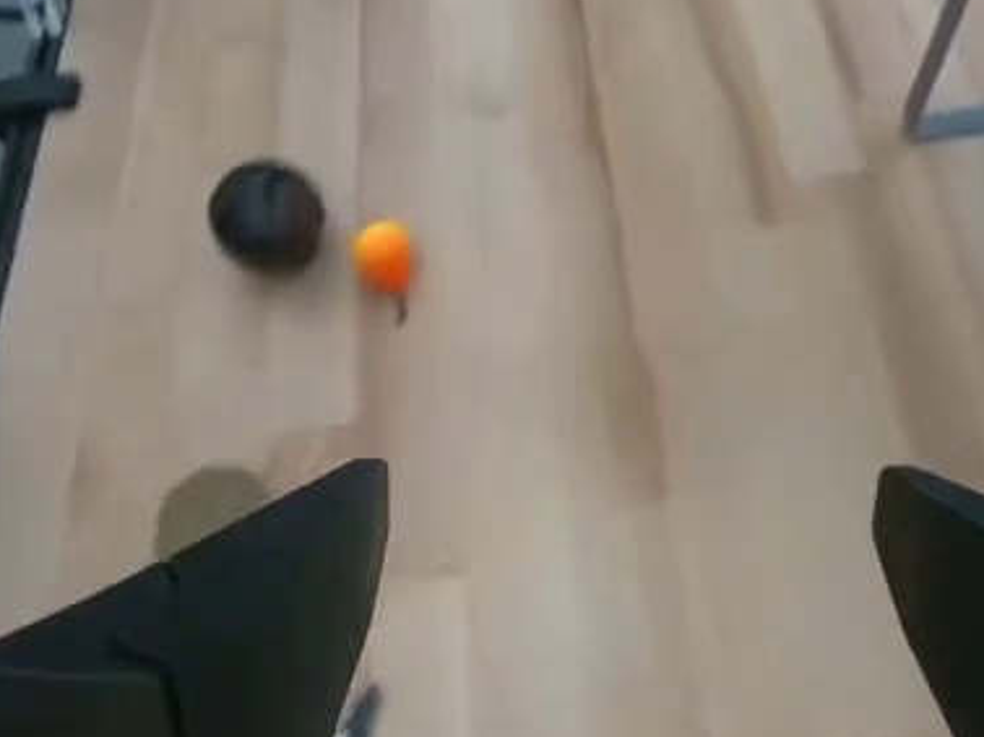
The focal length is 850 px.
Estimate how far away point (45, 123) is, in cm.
51.2
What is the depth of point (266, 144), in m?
0.488
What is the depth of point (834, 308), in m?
0.409
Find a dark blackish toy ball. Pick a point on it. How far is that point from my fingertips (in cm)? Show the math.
Where the fingertips would meet: pixel (651, 496), depth ≈ 10.9 cm
Dark blackish toy ball: pixel (266, 201), depth ≈ 40.8 cm
Forward = object depth - fingertip depth = 40.8 - 10.9 = 29.9 cm
Right of the fingertips ≈ -15.7 cm
Down from the fingertips ≈ -9.2 cm
Total distance = √(forward² + right² + down²) = √(29.9² + (-15.7)² + (-9.2)²) = 35.0 cm
